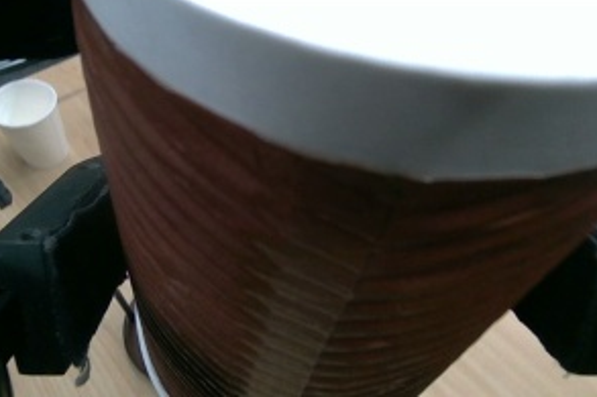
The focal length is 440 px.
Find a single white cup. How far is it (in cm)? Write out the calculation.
Pixel: (31, 123)
Endpoints: (7, 84), (62, 157)
Span in the image = sqrt((62 - 7)**2 + (157 - 84)**2) = 91 px
Real span ~ 10.3 cm
Distance = focal length * real span / span in the image = 440 * 10.3 / 91 = 49.8 cm
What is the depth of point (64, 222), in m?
0.067
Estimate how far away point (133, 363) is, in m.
0.412
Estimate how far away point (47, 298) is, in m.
0.065
